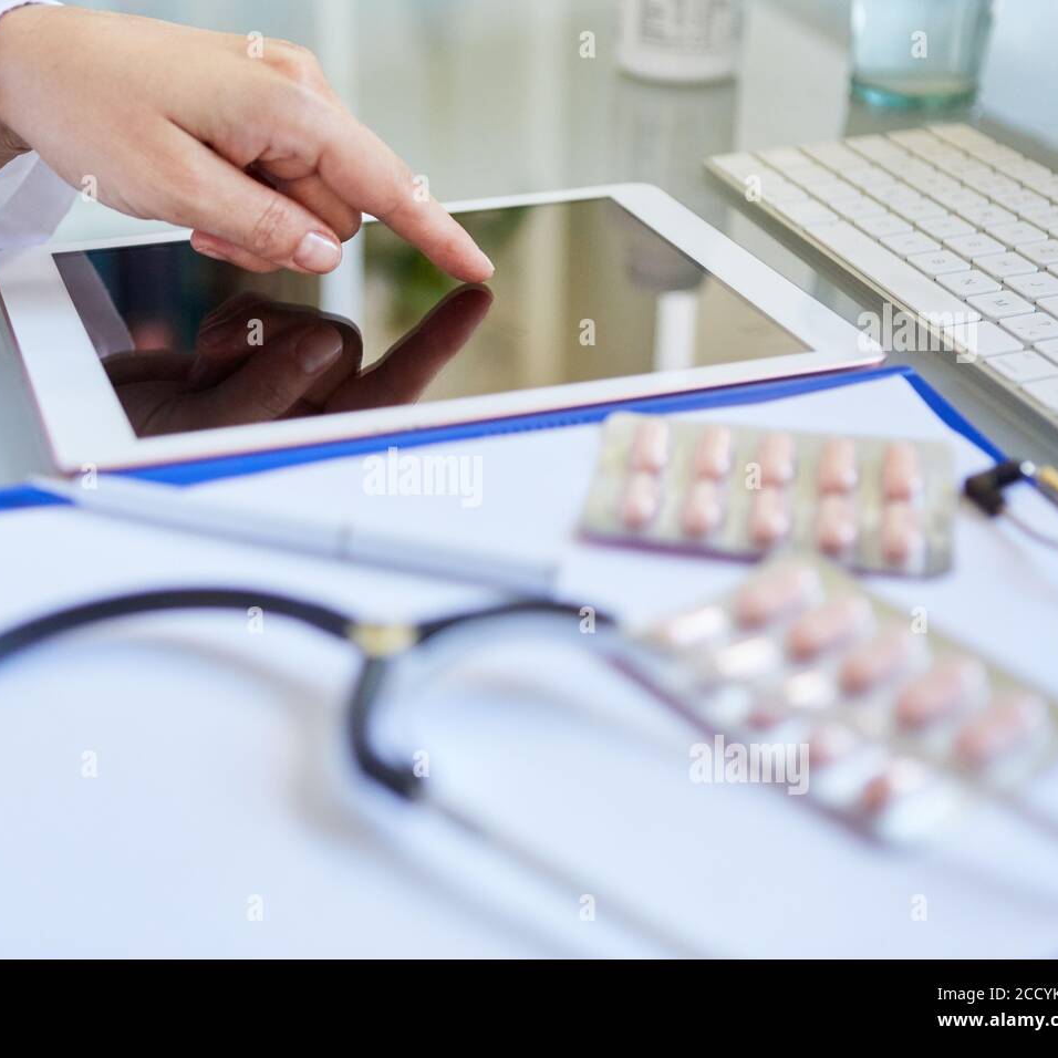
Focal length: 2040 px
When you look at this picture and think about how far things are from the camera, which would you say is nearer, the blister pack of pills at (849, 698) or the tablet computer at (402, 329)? The blister pack of pills
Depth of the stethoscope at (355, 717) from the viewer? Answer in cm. 41.4 cm
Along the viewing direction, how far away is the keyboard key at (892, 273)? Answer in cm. 62.8 cm
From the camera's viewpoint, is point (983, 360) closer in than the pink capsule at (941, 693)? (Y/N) N
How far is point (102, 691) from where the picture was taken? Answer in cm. 43.7 cm
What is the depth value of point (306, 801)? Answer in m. 0.415 m
